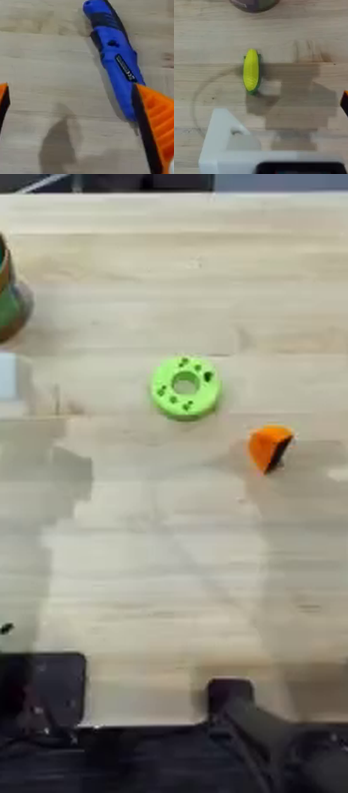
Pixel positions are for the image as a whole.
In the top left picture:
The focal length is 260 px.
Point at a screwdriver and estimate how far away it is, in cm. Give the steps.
Position in the image: (115, 54)
Endpoints: (103, 65), (135, 51)
Size in the image = √((135 − 103)² + (65 − 51)²) = 35 px
Real size ≈ 5.2 cm
Depth = focal length × real size / size in the image = 260 × 5.2 / 35 = 38.6 cm
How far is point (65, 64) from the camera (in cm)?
42.2
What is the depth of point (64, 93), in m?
0.407
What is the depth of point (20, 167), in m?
0.375
